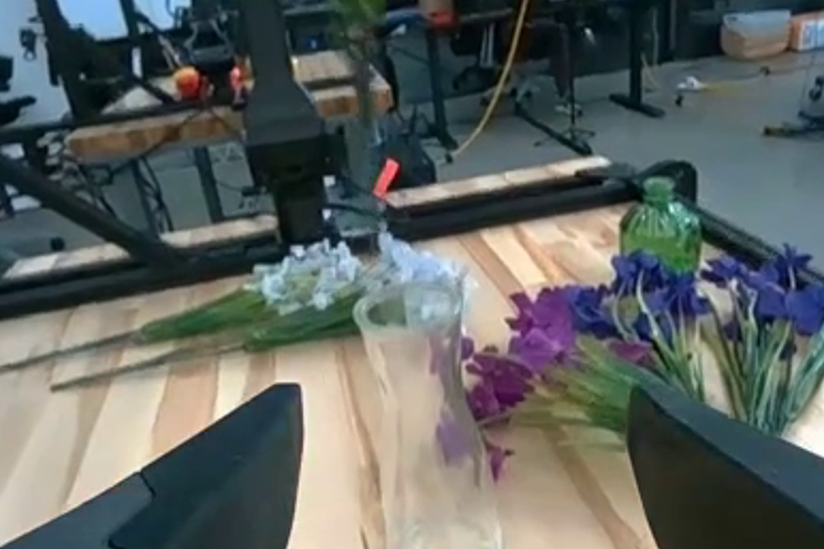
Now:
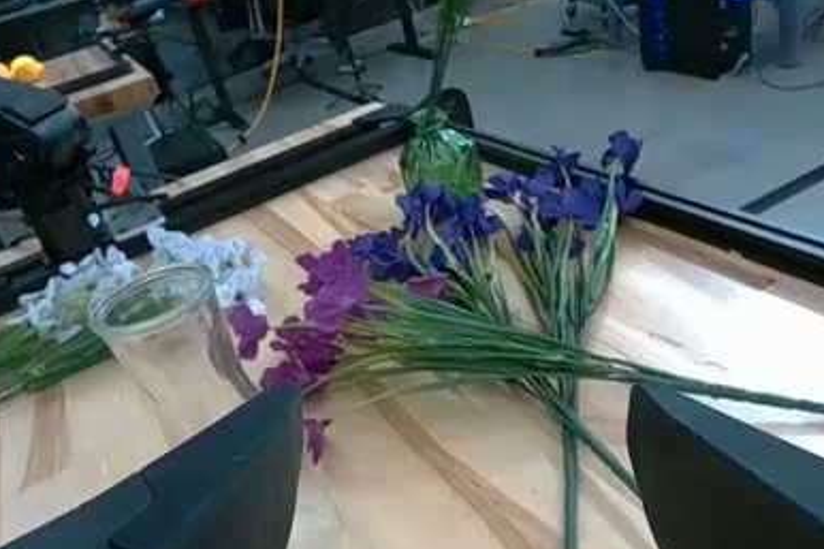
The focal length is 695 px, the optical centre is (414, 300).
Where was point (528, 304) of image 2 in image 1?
[725, 394]
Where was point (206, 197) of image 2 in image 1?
[425, 214]
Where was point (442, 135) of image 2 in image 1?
[670, 207]
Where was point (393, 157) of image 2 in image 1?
[612, 215]
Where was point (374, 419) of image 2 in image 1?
[553, 462]
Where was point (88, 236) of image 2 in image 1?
[319, 226]
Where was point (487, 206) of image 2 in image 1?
[700, 286]
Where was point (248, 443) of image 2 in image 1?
on the gripper
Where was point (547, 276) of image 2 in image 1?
[752, 372]
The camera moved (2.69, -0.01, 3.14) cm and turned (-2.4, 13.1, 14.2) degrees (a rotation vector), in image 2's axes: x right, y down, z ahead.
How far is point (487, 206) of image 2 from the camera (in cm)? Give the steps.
Match in image 1: (700, 286)
Lens distortion: small
Corrected for the turn = (700, 286) rotated by (2.4, -13.1, -14.2) degrees = (515, 212)
Disparity in x = 515 - 487 = 28 px
Pixels from centre = 515 - 414 = 101 px
Depth = (focal length · move right - pixels from centre · move ahead) / disparity = (695 · 2.69 - 101 · 3.14) / 28 = (1869.55 - 317.14) / 28 = 1552.41 / 28 = 55.4 cm
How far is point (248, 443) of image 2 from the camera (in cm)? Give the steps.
Match in image 1: it moves with the camera, so can't triangulate
Depth by eye ≈ 8.0 cm
